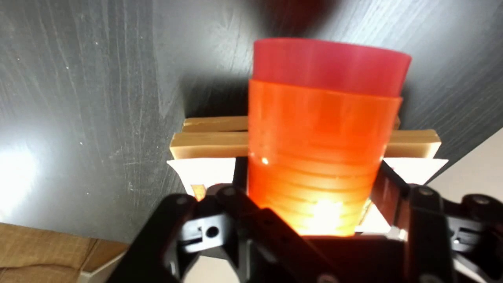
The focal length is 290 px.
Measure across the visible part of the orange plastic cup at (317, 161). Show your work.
Physical size ≈ 6.3 cm
Endpoints: (248, 153), (377, 169)
Apparent size = √((377 − 248)² + (169 − 153)²) = 130 px
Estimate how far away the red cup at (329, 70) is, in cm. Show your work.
Physical size ≈ 1.7 cm
Endpoints: (327, 89), (334, 42)
Apparent size = √((334 − 327)² + (89 − 42)²) = 48 px
Depth = focal length × physical size / apparent size = 290 × 1.7 / 48 = 10.3 cm
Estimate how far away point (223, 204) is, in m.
0.112
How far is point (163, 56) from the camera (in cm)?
20.7
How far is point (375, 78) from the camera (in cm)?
11.2
